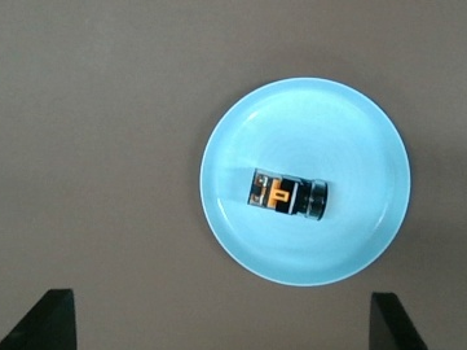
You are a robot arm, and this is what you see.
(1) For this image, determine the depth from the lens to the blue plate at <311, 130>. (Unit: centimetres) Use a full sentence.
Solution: The depth of the blue plate at <311, 130> is 45.7 cm.
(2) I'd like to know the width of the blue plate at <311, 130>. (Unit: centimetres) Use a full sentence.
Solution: The blue plate at <311, 130> is roughly 18.7 cm across.
